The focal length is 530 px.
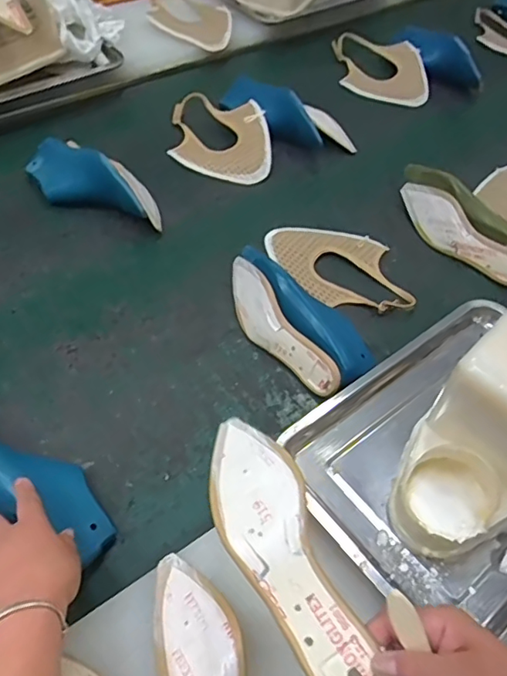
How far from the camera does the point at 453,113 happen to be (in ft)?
3.887

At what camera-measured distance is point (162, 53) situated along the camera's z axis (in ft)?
3.904

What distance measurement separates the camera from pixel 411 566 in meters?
0.511

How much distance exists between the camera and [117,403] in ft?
2.246

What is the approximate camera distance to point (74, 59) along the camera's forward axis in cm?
109.5

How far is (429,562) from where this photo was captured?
20.09 inches

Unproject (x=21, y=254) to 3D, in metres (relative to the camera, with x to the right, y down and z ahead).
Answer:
(-0.340, -0.120, 0.823)

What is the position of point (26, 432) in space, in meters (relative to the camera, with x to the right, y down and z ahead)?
(-0.271, 0.115, 0.653)

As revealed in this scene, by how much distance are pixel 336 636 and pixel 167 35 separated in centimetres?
124.8

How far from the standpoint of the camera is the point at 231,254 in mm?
846

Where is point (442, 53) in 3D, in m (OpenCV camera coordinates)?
(0.423, -0.630, 1.218)

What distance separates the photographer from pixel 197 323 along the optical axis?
76.8cm

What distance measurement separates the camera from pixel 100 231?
87.6 centimetres

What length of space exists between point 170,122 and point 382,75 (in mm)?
499

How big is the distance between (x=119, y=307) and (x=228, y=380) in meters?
0.200

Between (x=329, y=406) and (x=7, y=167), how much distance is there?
0.735 m

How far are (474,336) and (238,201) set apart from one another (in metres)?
0.464

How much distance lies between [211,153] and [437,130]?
528 millimetres

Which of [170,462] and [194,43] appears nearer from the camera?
[170,462]

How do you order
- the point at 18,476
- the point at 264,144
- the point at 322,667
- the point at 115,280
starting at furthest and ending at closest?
the point at 264,144 → the point at 115,280 → the point at 18,476 → the point at 322,667

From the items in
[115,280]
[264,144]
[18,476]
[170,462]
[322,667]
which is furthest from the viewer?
[264,144]

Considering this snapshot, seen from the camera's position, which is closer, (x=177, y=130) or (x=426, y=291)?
(x=426, y=291)

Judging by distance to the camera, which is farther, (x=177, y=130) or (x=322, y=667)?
(x=177, y=130)
